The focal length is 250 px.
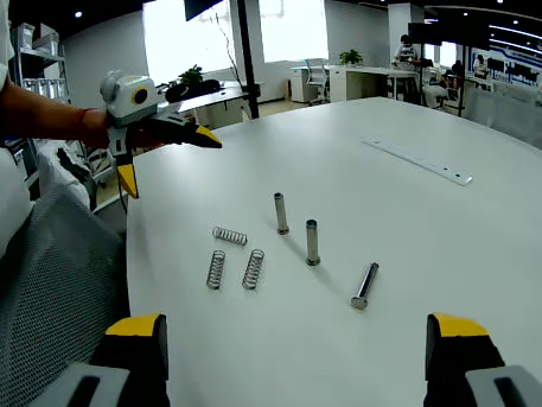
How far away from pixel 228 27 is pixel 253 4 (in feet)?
2.637

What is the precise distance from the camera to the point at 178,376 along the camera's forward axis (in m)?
0.183

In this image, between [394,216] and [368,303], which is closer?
[368,303]

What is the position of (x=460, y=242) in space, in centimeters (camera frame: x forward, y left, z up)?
(26.4, -25.3, -5.4)

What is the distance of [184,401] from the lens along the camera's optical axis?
6.31 inches

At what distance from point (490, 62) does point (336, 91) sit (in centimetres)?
468.2

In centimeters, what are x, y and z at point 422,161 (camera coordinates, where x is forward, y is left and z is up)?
(46.8, -32.8, 9.1)

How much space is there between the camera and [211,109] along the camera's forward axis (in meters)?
3.047

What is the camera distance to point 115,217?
2.988 ft

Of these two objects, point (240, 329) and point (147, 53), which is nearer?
point (240, 329)

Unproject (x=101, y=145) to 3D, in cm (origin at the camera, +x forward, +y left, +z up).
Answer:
(32.8, 27.5, 9.1)

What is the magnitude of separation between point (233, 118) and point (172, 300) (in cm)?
282.5

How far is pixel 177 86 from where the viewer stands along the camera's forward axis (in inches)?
79.03

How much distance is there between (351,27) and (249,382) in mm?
6560

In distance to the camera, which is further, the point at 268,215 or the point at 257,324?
the point at 268,215

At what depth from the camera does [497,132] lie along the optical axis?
628 millimetres

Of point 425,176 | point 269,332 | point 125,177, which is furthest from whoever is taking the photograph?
point 425,176

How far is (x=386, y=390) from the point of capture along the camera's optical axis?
14.7 cm

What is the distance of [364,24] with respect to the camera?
4748 mm

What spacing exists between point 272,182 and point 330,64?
18.595 feet

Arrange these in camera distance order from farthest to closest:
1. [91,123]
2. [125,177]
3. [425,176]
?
[425,176] → [91,123] → [125,177]

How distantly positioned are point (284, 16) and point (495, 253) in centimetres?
555.1

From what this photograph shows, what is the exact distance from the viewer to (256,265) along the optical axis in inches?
11.37
